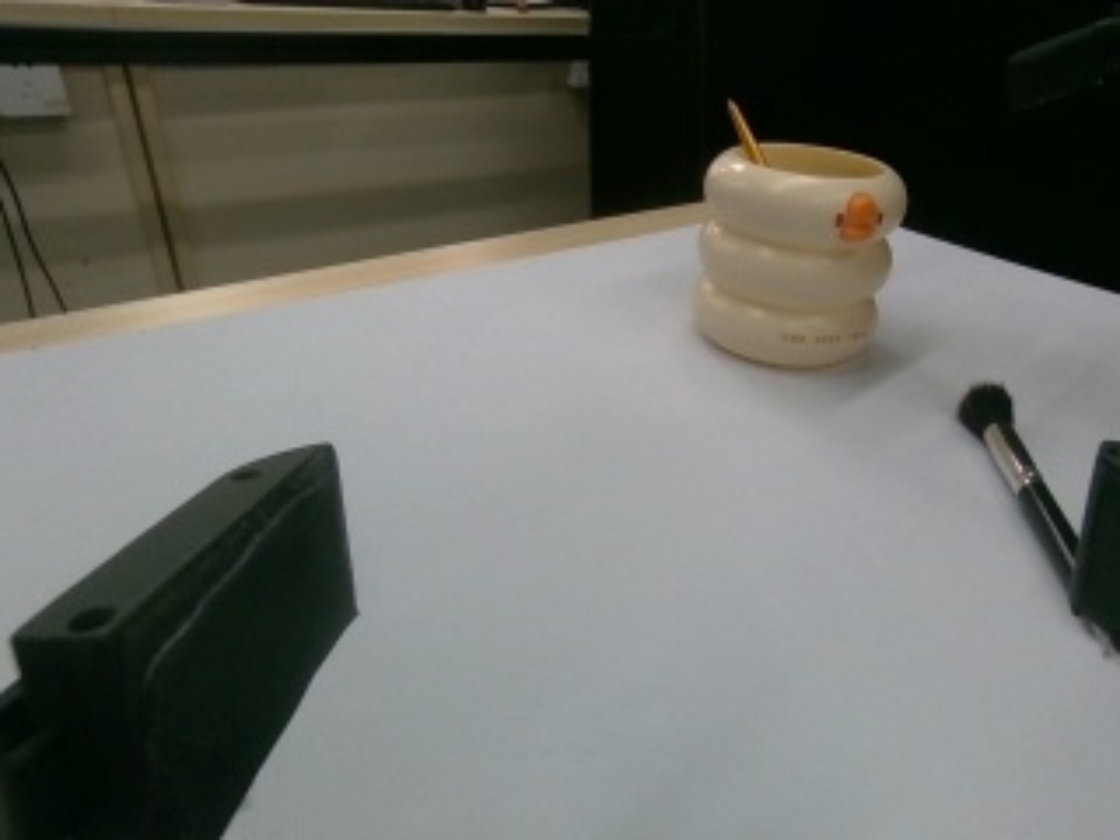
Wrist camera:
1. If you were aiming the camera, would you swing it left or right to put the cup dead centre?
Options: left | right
right
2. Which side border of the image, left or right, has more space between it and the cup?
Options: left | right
left
